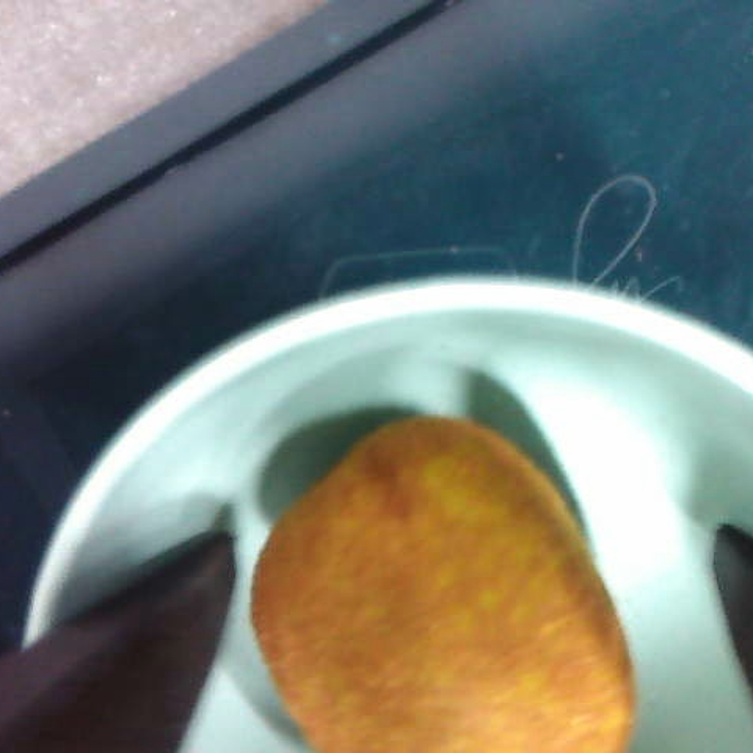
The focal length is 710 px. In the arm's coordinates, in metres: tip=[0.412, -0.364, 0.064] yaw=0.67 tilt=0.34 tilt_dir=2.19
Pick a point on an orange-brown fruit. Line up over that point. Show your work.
Orange-brown fruit: at (435, 589)
Spot straight below the gripper: (483, 548)
Offset right in the picture ≈ -0.008 m
Offset up in the picture ≈ -0.002 m
Picture right, in the arm's axes = (cos(yaw), sin(yaw)) = (cos(0.67), sin(0.67)) = (0.784, 0.621)
Picture up, in the arm's axes = (-sin(yaw), cos(yaw)) = (-0.621, 0.784)
Move = offset right × picture right + offset up × picture up = -0.008 × (0.784, 0.621) + (-0.002) × (-0.621, 0.784) = (-0.005, -0.007) m
New position = tip + move = (0.412, -0.364) + (-0.005, -0.007) = (0.407, -0.371) m
Distance to move = √((-0.005)² + (-0.007)²) = 0.009 m
Lined up already (within 0.02 m)? 0.009 < 0.02, so yes
